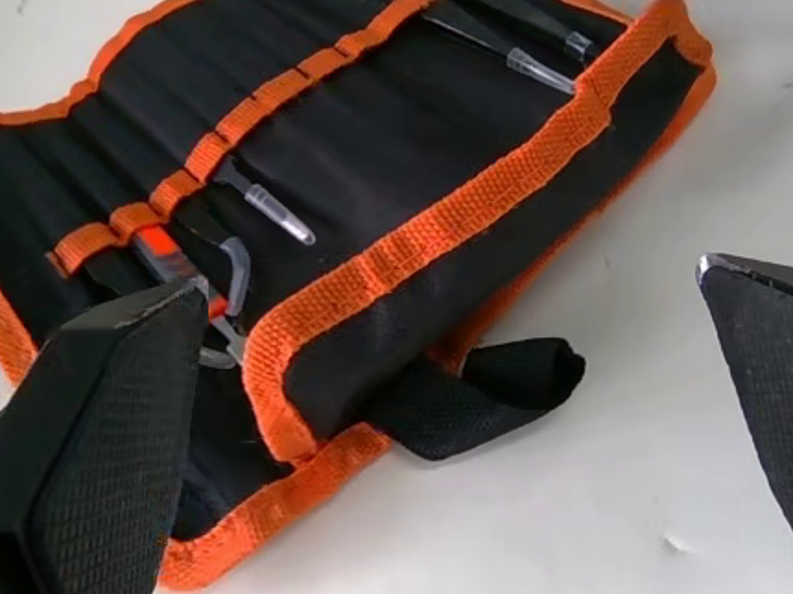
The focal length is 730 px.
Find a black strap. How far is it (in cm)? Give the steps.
Position in the image: (441, 414)
Opposite edges: (377, 428), (578, 356)
Size in pixels = √((578 - 377)² + (428 - 356)²) = 214 px
True size ≈ 5.1 cm
Distance = focal length · true size / size in pixels = 730 · 5.1 / 214 = 17.4 cm
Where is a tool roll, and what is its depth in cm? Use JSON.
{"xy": [345, 130], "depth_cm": 21.0}
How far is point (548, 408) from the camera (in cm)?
16.9
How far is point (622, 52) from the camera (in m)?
0.18
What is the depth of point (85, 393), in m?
0.07
